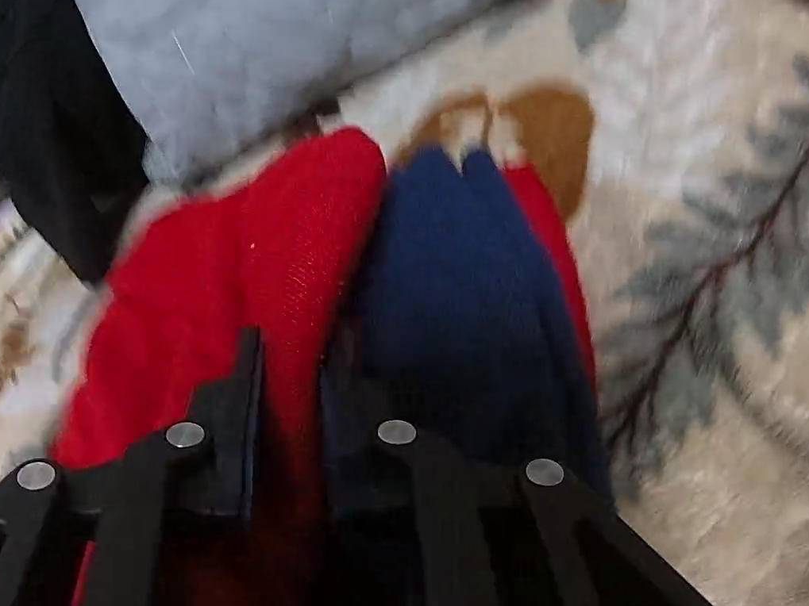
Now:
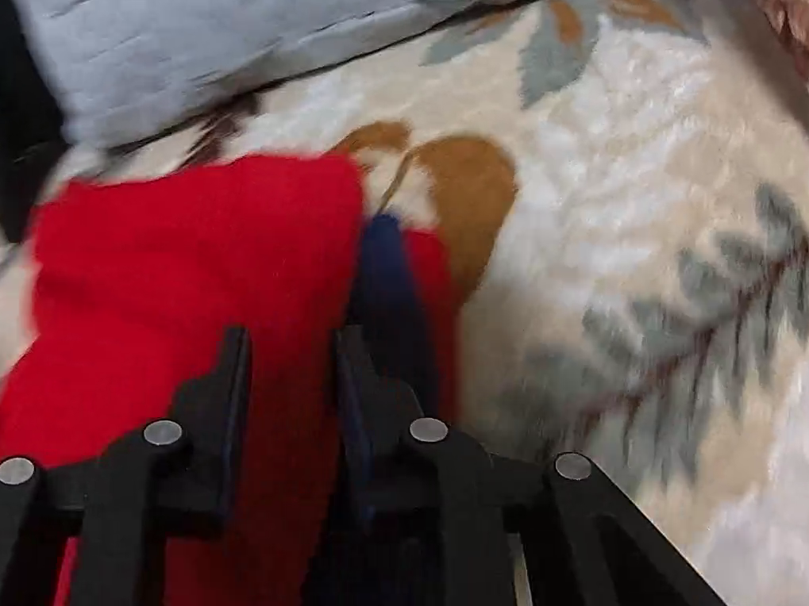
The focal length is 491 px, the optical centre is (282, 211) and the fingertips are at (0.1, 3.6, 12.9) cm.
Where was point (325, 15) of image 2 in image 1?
[388, 10]
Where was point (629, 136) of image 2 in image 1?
[677, 53]
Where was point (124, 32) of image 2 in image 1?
[200, 53]
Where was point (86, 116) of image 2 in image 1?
[169, 139]
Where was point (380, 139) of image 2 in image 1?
[459, 104]
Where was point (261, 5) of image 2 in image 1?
[329, 8]
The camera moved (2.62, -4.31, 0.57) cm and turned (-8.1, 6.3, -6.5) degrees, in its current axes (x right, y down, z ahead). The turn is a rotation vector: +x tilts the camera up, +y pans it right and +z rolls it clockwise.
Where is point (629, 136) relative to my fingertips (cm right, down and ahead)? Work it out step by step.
In image 1: (677, 53)
Lens distortion: too large to triangulate
Estimated depth: about 15.6 cm
Right of the camera: about 13.6 cm
Down from the camera: about -2.9 cm
From the fingertips = (right, down, depth) - fingertips = (13.6, -2.9, 15.6) - (0.1, 3.6, 12.9) = (13.5, -6.5, 2.7) cm
Would the fingertips close on that exact spot? no
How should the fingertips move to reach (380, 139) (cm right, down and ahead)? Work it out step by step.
In image 1: (459, 104)
Lens distortion: small
Without the rotation = (459, 104) rotated by (8.1, -6.3, 6.5) degrees = (420, 52)
Disparity in y = 52 - 139 = -87 px
Pixels from centre = 52 - 211 = -159 px
Depth = (focal length * move down - pixels from centre * move ahead) / disparity = (491 * (-4.31) - (-159) * 0.57) / (-87) = (-2116.21 - (-90.63)) / (-87) = -2025.58 / (-87) = 23.3 cm
Right of the camera: about 4.8 cm
Down from the camera: about -3.5 cm
From the fingertips = (right, down, depth) - fingertips = (4.8, -3.5, 23.3) - (0.1, 3.6, 12.9) = (4.7, -7.1, 10.4) cm
Would the fingertips close on that exact spot? no
